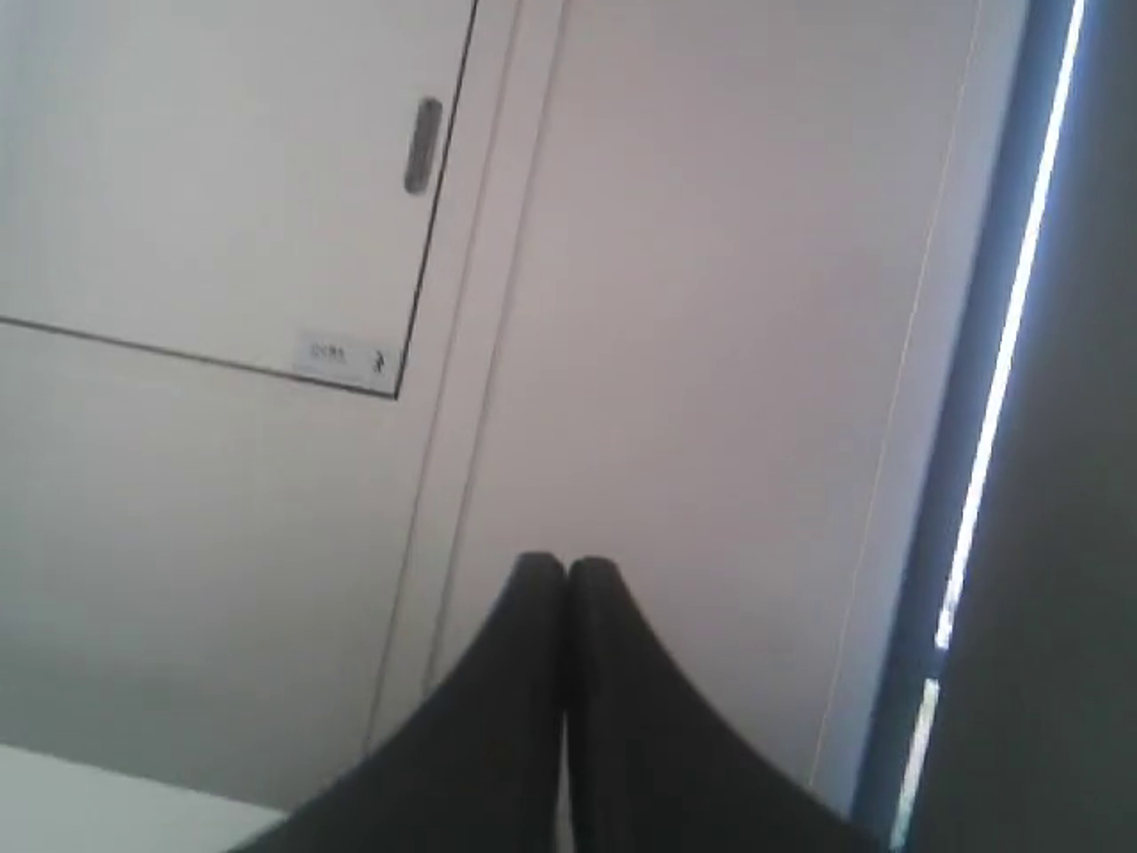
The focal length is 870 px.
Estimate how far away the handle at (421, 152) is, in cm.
109.2
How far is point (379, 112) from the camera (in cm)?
112.3
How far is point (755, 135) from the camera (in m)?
1.080
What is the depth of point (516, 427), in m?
1.089
